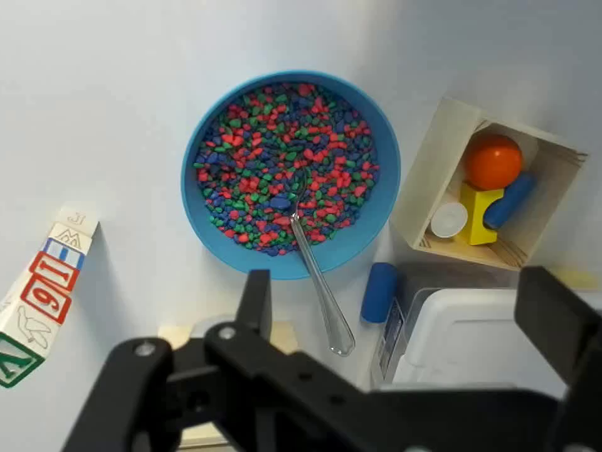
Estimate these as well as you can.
The blue peg at <509, 199> sits 448 mm from the camera.
The depth of the spot at <408, 117> is 430 mm.
The vector from the spot at <408, 117> to the blue peg at <509, 199> has a length of 130 mm.
The scene depth at the spot at <45, 365> is 484 mm.
The spot at <449, 346> and the spot at <427, 230> are 113 mm apart.
Measured from the camera, the spot at <449, 346> is 398 mm away.
The photo places the spot at <51, 96> at a depth of 369 mm.
Seen from the camera, the spot at <427, 230> lies at a depth of 449 mm.
